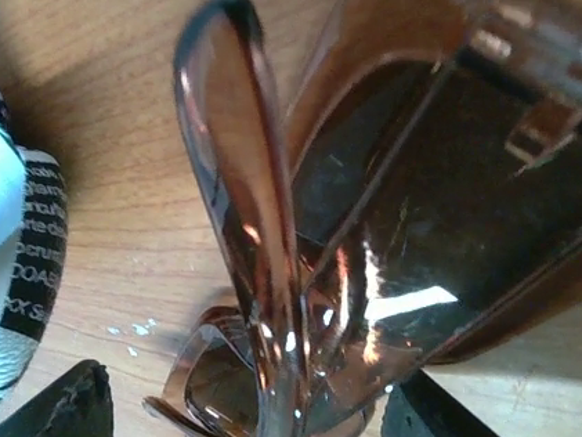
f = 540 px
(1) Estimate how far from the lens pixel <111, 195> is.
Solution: Around 4.8 in.
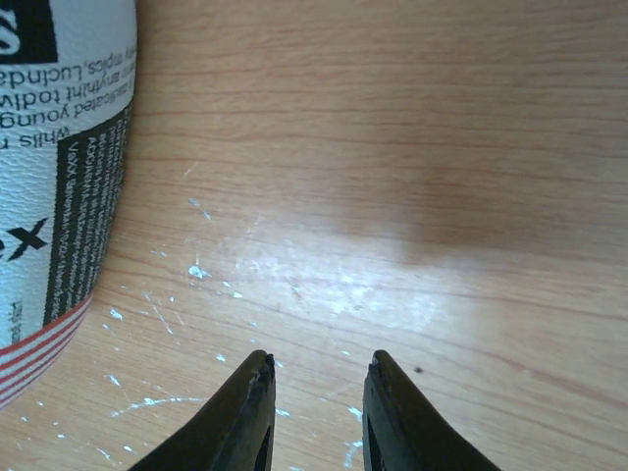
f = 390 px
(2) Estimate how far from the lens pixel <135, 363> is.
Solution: Around 7.0 in.
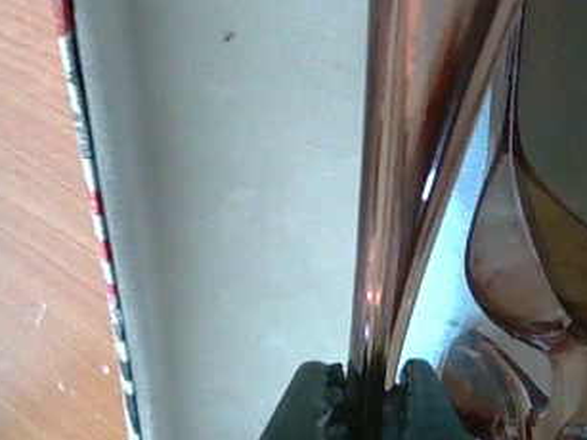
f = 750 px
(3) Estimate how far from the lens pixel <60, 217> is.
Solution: Around 9.4 in.
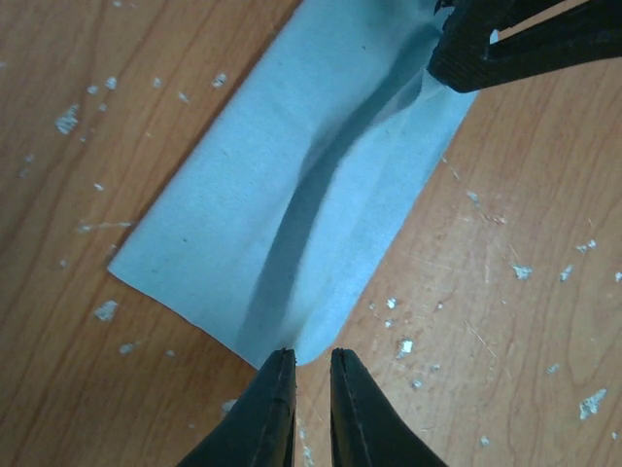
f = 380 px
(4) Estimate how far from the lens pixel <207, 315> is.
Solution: Around 4.5 in.
